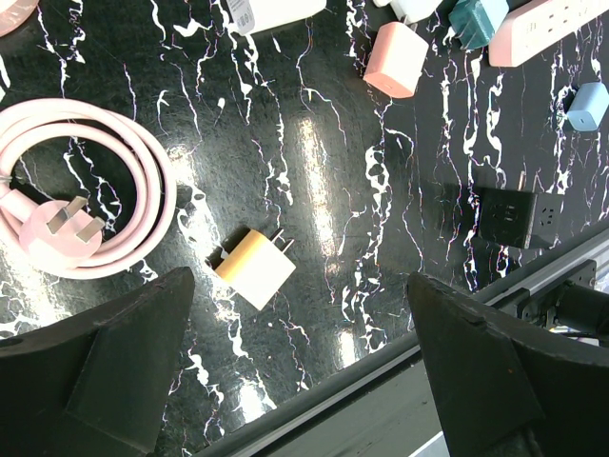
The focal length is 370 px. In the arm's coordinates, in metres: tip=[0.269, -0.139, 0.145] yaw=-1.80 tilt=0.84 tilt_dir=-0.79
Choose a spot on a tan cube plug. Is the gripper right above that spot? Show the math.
Tan cube plug: pixel (257, 268)
Spot straight below the gripper: (205, 227)
Gap right in the picture: about 0.029 m
Gap up in the picture: about -0.027 m
Picture right, in the arm's axes = (cos(yaw), sin(yaw)) = (cos(-1.80), sin(-1.80)) = (-0.227, -0.974)
Picture up, in the arm's axes = (-sin(yaw), cos(yaw)) = (0.974, -0.227)
Move = gap right * picture right + gap up * picture up = 0.029 * (-0.227, -0.974) + (-0.027) * (0.974, -0.227) = (-0.033, -0.022) m
Goal = tip + move = (0.269, -0.139) + (-0.033, -0.022) = (0.236, -0.161) m
Length of the move = sqrt((-0.033)^2 + (-0.022)^2) = 0.040 m
Lined up (within 0.02 m)? 0.040 >= 0.02, so no
